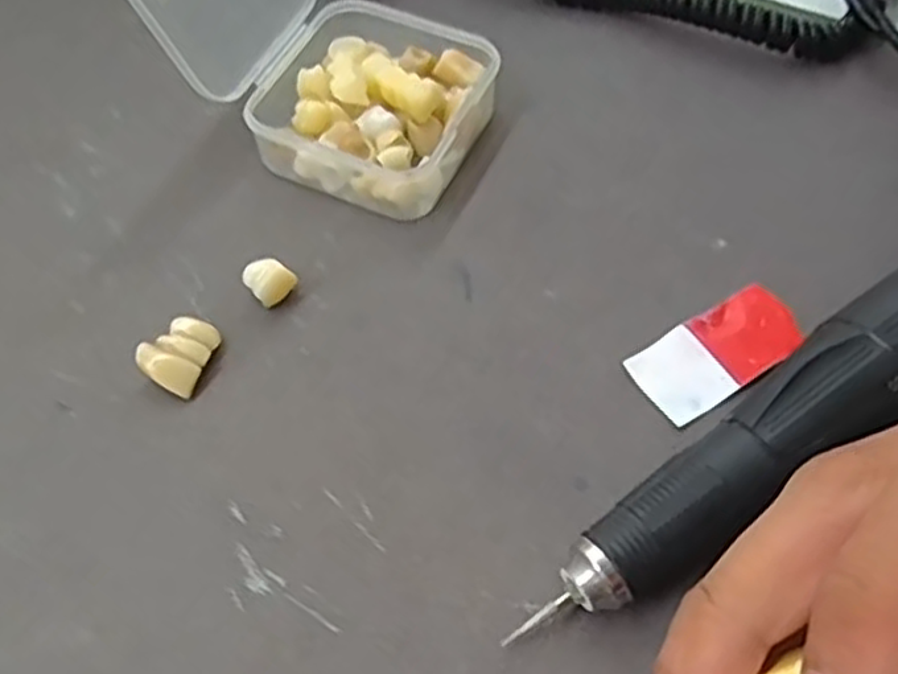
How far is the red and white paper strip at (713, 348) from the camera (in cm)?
19.8
